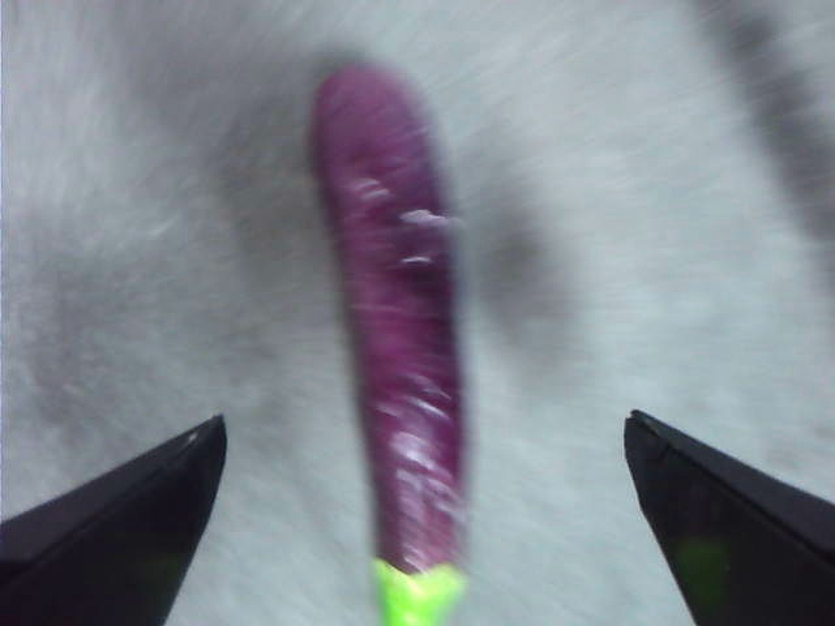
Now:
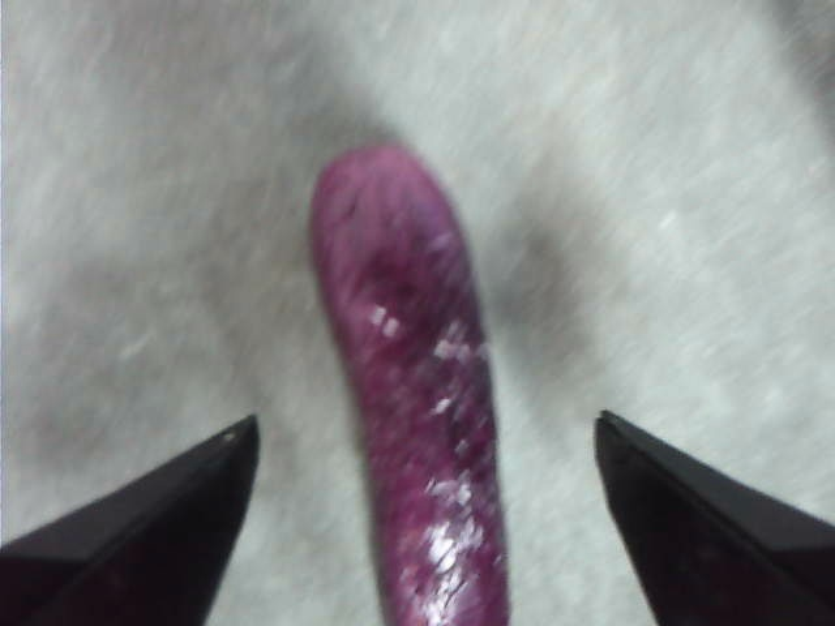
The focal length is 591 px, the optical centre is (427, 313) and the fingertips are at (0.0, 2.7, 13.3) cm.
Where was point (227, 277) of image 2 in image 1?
[240, 175]
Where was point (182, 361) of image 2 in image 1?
[199, 243]
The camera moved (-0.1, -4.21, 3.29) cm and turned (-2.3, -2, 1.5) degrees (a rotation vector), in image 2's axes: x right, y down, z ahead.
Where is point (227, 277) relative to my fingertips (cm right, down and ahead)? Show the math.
In image 1: (240, 175)
Lens distortion: small
Without the rotation = (240, 175) rotated by (2.3, 2, -1.5) degrees = (257, 156)
Shift in y = 156 − 277 = -121 px
Pixels from centre = 156 − 313 = -157 px
Depth = (focal length × move down − pixels from centre × move ahead) / shift = (591 × (-4.21) − (-157) × 3.29) / (-121) = (-2488.11 − (-516.53)) / (-121) = -1971.58 / (-121) = 16.3 cm
Right of the camera = (x − centre x) × depth / focal length = (227 − 427) × 16.3 / 591 = -5.5 cm
Down from the camera = (y − centre y) × depth / focal length = (277 − 313) × 16.3 / 591 = -1.0 cm
Offset = (right, down, depth) − fingertips = (-5.5, -1.0, 16.3) − (0.0, 2.7, 13.3) = (-5.5, -3.7, 3.0) cm
If I closed now, would that point be between the fingertips? no
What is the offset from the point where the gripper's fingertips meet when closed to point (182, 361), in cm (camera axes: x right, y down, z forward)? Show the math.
In image 1: (199, 243)
Lens distortion: small
Without the rotation = (199, 243) rotated by (2.3, 2, -1.5) degrees = (219, 226)
Shift in y = 226 − 361 = -135 px
Pixels from centre = 226 − 313 = -87 px
Depth = (focal length × move down − pixels from centre × move ahead) / shift = (591 × (-4.21) − (-87) × 3.29) / (-135) = (-2488.11 − (-286.23)) / (-135) = -2201.88 / (-135) = 16.3 cm
Right of the camera = (x − centre x) × depth / focal length = (182 − 427) × 16.3 / 591 = -6.8 cm
Down from the camera = (y − centre y) × depth / focal length = (361 − 313) × 16.3 / 591 = 1.3 cm
Offset = (right, down, depth) − fingertips = (-6.8, 1.3, 16.3) − (0.0, 2.7, 13.3) = (-6.8, -1.4, 3.0) cm
If I closed now, would that point be between the fingertips? no
